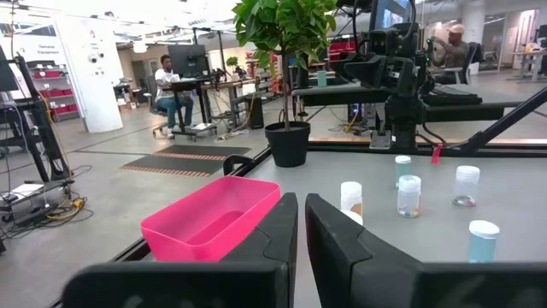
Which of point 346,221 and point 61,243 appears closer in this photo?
point 346,221

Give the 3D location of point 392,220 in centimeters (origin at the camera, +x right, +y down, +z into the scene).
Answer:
(18.1, 9.9, 42.7)

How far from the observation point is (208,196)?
18.43 inches

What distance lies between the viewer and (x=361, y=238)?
0.227 ft

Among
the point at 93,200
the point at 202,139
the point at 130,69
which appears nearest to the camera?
the point at 93,200

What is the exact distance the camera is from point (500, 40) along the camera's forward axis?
345.0 centimetres

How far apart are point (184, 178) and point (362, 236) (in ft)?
7.951

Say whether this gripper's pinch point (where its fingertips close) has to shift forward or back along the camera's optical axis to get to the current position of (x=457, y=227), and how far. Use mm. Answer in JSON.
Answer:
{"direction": "forward", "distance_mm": 286}

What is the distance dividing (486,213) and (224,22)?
474.6 cm

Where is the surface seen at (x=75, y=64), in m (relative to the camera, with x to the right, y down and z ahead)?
(-2.895, -1.326, 3.953)

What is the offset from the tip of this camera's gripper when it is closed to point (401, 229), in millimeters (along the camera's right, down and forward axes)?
(174, 88, 295)

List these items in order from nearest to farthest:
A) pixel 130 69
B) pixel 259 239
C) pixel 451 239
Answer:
pixel 259 239 → pixel 451 239 → pixel 130 69

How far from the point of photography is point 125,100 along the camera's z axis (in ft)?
15.456

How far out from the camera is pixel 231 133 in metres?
3.383

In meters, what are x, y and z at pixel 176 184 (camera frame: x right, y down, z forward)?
(-0.818, 0.229, 2.270)

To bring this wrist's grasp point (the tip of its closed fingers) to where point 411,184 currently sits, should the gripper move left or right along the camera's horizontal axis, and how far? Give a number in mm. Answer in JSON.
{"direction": "right", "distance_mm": 194}

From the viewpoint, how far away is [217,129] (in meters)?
3.604

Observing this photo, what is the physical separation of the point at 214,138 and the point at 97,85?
2.327m

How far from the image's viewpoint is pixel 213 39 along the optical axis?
14.499 feet

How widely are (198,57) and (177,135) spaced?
103.3 cm

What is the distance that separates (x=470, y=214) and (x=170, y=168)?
2552 millimetres

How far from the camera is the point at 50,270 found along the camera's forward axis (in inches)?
58.68

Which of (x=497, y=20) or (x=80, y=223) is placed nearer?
(x=80, y=223)

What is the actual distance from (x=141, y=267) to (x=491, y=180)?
0.623 metres

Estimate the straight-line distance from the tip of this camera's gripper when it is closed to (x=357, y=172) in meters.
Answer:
0.507

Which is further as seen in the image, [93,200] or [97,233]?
[93,200]

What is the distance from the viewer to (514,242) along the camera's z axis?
357 mm
